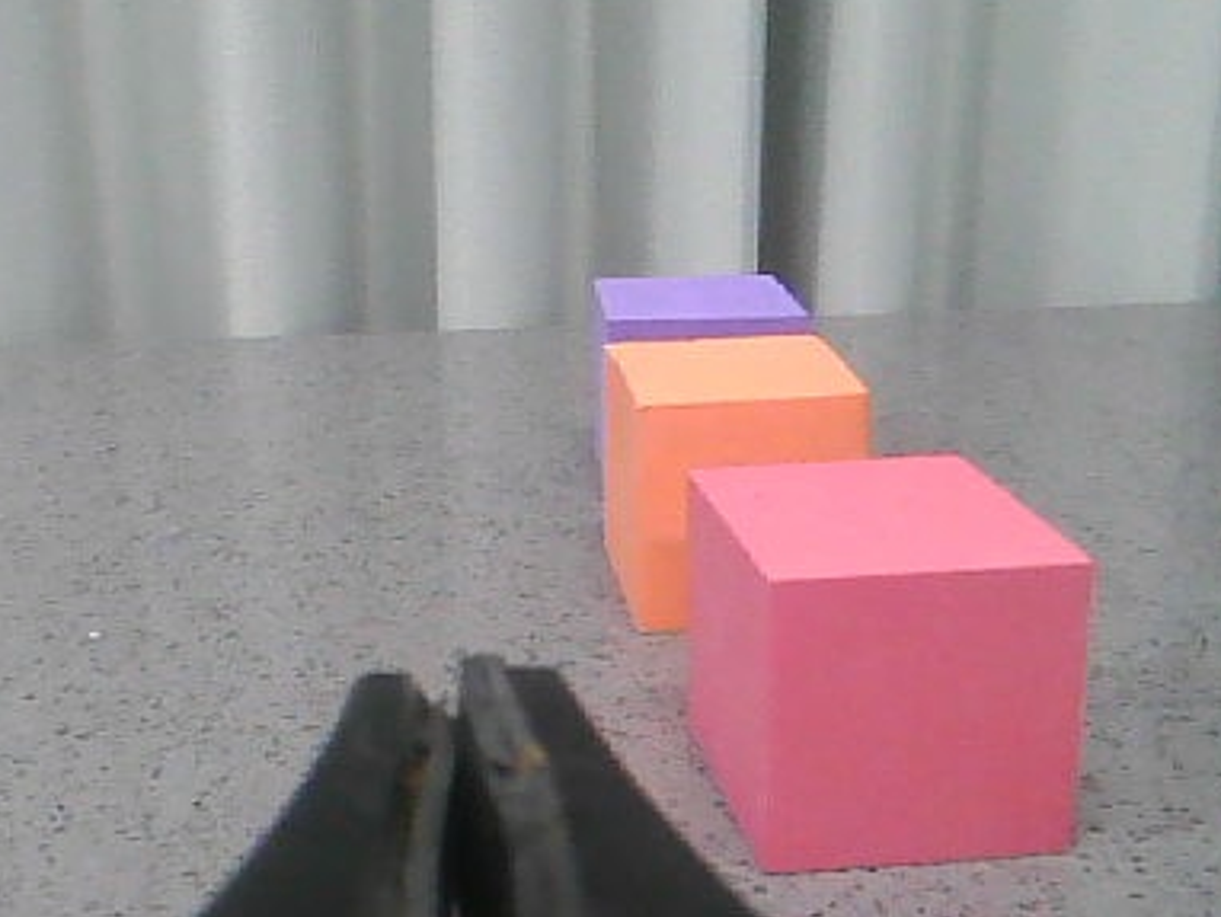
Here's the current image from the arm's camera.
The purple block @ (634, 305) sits 492 mm from the camera.
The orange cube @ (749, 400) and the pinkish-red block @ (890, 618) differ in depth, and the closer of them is the pinkish-red block.
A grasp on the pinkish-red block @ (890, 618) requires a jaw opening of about 78 mm.
